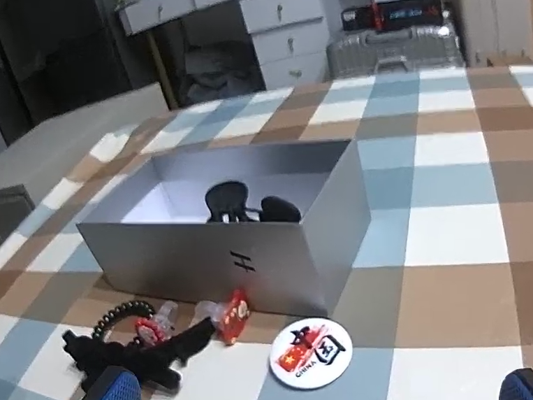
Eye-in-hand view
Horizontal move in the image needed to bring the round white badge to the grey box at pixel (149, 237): left.
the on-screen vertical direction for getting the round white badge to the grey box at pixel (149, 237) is up
